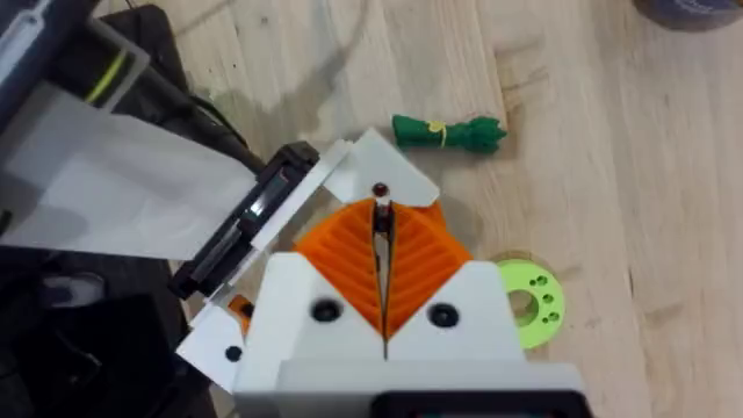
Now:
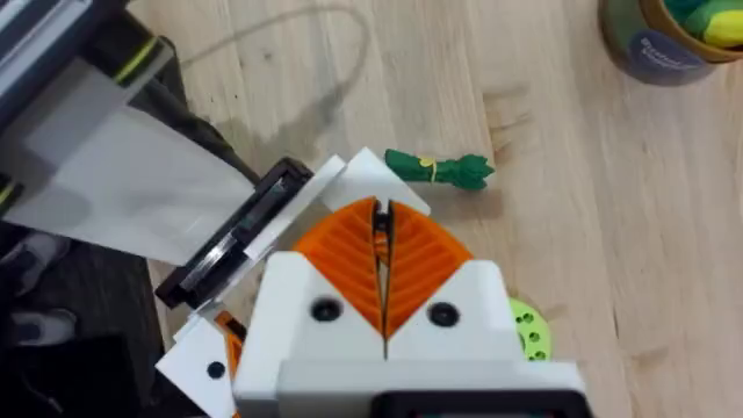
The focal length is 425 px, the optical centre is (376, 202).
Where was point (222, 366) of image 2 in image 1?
[239, 350]
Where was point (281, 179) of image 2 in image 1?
[282, 169]
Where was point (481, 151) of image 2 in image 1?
[492, 111]
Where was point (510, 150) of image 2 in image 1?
[523, 108]
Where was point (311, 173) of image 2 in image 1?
[315, 157]
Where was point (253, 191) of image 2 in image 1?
[255, 182]
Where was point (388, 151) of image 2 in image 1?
[395, 117]
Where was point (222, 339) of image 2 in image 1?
[237, 325]
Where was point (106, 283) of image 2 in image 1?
hidden
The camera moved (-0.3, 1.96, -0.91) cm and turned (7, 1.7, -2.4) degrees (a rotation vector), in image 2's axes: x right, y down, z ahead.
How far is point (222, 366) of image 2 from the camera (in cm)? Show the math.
Match in image 1: (239, 350)
Lens distortion: small
With the camera's turn undone = (239, 350) rotated by (-7, -1.7, 2.4) degrees = (210, 406)
Shift in y = 406 - 366 = 40 px
Pixels from centre = 406 - 202 = 204 px
Depth = (focal length * move down - pixels from centre * move ahead) / shift = (425 * 1.96 - 204 * (-0.91)) / 40 = (833 - (-185.64)) / 40 = 1018.64 / 40 = 25.5 cm
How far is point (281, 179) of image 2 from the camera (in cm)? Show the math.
Match in image 1: (282, 169)
Lens distortion: small
With the camera's turn undone = (282, 169) rotated by (-7, -1.7, 2.4) degrees = (269, 217)
Shift in y = 217 - 179 = 38 px
Pixels from centre = 217 - 202 = 15 px
Depth = (focal length * move down - pixels from centre * move ahead) / shift = (425 * 1.96 - 15 * (-0.91)) / 38 = (833 - (-13.65)) / 38 = 846.65 / 38 = 22.3 cm
